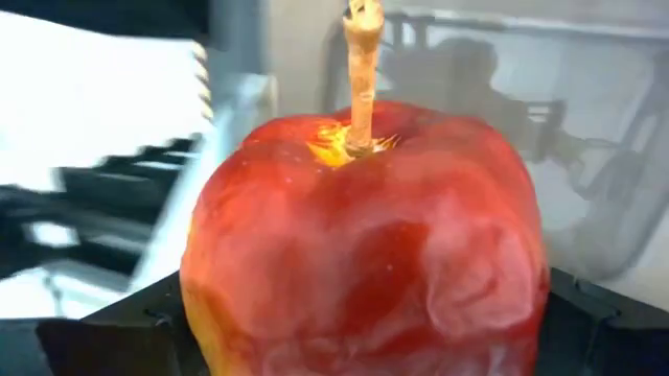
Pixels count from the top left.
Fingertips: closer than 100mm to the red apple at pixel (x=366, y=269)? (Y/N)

Y

